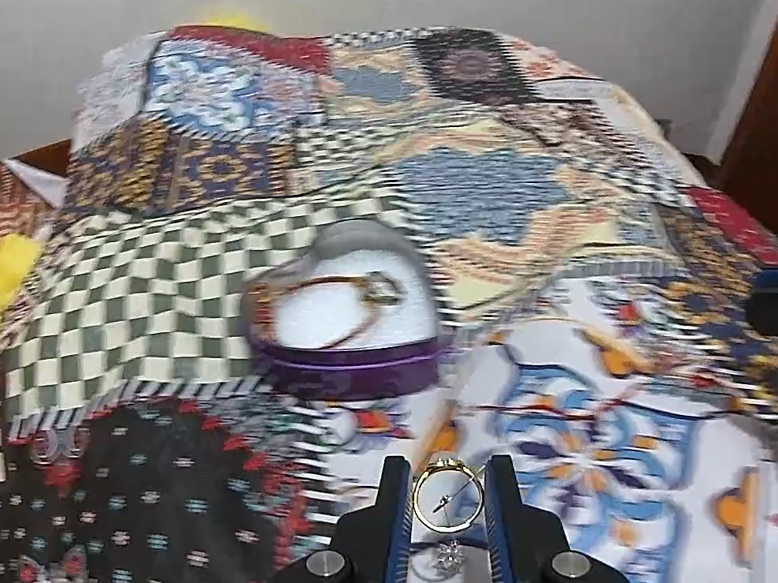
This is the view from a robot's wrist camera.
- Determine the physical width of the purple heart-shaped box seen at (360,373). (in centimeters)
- Close to 9.1 cm.
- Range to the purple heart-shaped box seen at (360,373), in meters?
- Depth: 0.212 m.
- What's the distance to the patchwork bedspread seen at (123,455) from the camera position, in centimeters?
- That's 17.9 cm.
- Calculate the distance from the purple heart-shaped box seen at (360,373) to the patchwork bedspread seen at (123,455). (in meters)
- I get 0.119 m.
